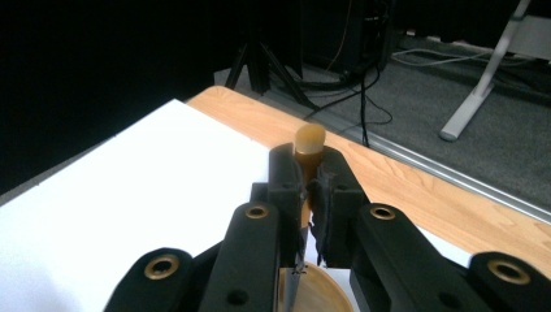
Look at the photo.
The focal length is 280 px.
[request] How much is the distance from the spot at (99, 129) to the spot at (537, 226) in mm? Roughly is fine. Answer in JSON.
[reply] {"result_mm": 1235}
[request] depth from camera for the spot at (537, 226)
Measure in mm. Roughly is fine. Answer in JSON.
[reply] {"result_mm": 314}
[request] Given the spot at (482, 25) and the spot at (53, 34), return the one farther from the camera. Answer in JSON.
[reply] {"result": "spot at (482, 25)"}
[request] Tell me which of the spot at (99, 129) and the spot at (478, 111) sits nearer to the lens. Answer in JSON.
[reply] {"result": "spot at (99, 129)"}
